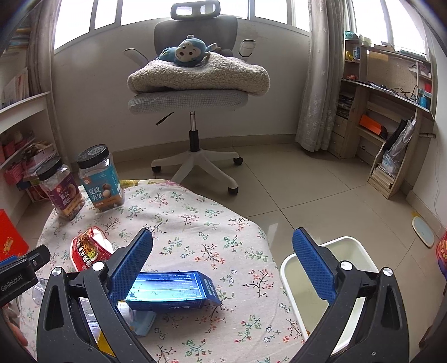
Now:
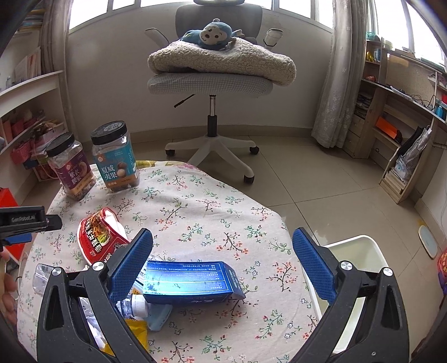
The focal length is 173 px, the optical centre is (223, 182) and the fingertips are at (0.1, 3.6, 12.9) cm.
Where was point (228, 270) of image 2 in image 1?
[202, 279]
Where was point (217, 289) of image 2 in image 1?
[191, 295]
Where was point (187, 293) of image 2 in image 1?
[164, 299]
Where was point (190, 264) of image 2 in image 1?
[167, 274]
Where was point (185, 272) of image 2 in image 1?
[162, 281]
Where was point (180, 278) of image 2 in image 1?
[157, 286]
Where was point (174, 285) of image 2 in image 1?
[152, 293]
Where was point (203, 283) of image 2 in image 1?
[178, 290]
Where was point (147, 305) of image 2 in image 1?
[132, 311]
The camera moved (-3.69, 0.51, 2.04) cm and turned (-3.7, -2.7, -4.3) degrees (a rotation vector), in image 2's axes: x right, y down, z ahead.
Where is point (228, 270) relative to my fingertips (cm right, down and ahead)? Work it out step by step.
Same point in image 1: (202, 279)
Lens distortion: too large to triangulate
Estimated depth ≈ 21.9 cm
Right of the camera ≈ 0.6 cm
Down from the camera ≈ 12.3 cm
Offset = (right, down, depth) − fingertips = (0.6, 12.3, 21.9) − (0.1, 3.6, 12.9) = (0.5, 8.7, 9.0) cm
Is that point where the fingertips would close? no
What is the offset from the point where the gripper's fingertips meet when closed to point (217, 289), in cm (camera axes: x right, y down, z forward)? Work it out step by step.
Same point in image 1: (191, 295)
Lens distortion: too large to triangulate
Estimated depth ≈ 18.0 cm
Right of the camera ≈ -0.8 cm
Down from the camera ≈ 12.9 cm
Offset = (right, down, depth) − fingertips = (-0.8, 12.9, 18.0) − (0.1, 3.6, 12.9) = (-0.9, 9.3, 5.1) cm
Is that point where the fingertips would close? no
